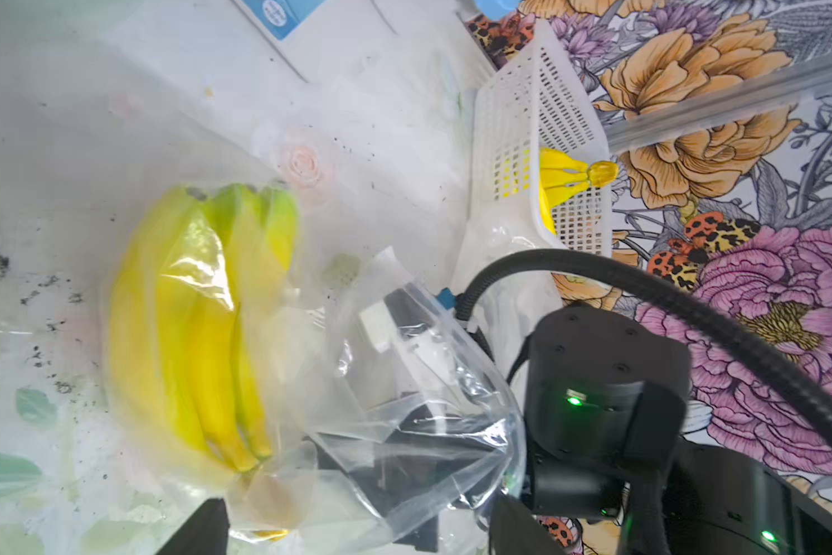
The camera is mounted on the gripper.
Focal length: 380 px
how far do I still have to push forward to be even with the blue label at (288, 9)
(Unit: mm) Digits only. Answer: 264
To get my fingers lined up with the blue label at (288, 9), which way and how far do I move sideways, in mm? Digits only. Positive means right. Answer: -53
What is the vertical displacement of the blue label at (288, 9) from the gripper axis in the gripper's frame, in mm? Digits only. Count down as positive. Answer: -145
